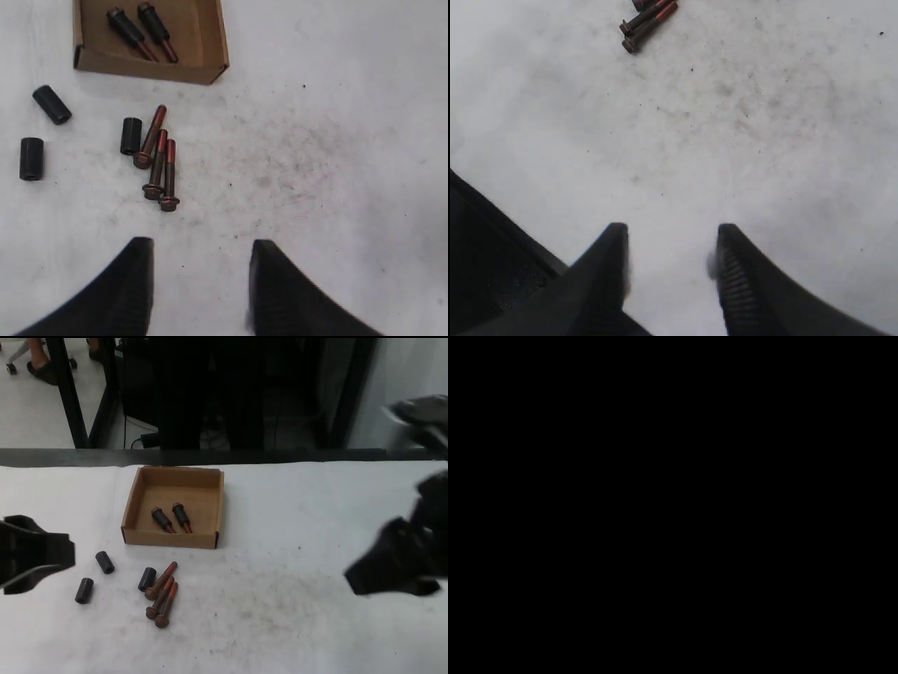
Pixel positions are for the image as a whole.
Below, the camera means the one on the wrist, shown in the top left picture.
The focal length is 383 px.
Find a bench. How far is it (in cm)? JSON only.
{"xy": [323, 148], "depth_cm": 46.5}
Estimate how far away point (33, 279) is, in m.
0.300
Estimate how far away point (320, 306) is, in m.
0.080
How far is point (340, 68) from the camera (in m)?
0.527
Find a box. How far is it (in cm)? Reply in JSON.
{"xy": [144, 69], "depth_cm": 38.4}
